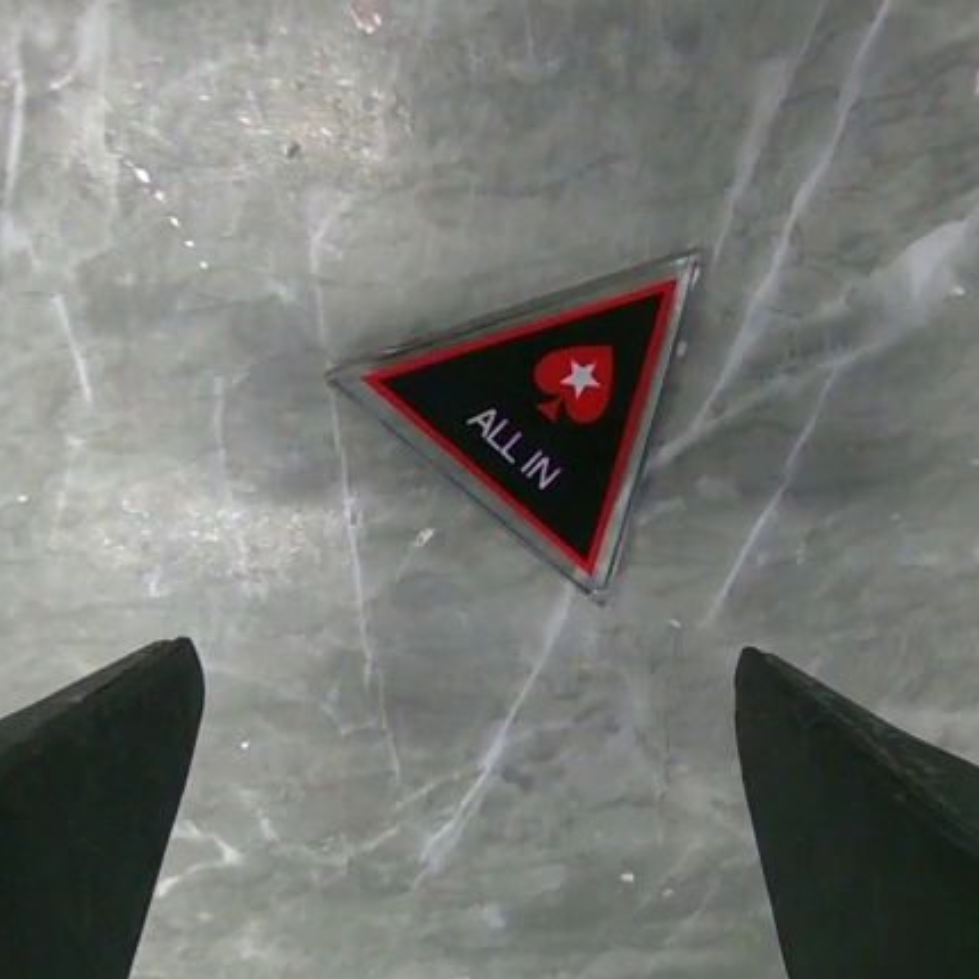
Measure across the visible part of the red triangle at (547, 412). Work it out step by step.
Actual span ≈ 5.7 cm
Opposite edges: (514, 311), (604, 585)
Span in the image = √((604 − 514)² + (585 − 311)²) = 288 px
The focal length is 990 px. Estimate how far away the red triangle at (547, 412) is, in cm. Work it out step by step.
Depth = focal length × actual span ÷ span in the image = 990 × 5.7 ÷ 288 = 19.6 cm
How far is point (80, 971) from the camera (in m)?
0.109
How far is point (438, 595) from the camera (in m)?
0.204
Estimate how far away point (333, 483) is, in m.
0.194
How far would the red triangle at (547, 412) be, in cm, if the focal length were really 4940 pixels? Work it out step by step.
Depth = focal length × actual span ÷ span in the image = 4940 × 5.7 ÷ 288 = 97.8 cm
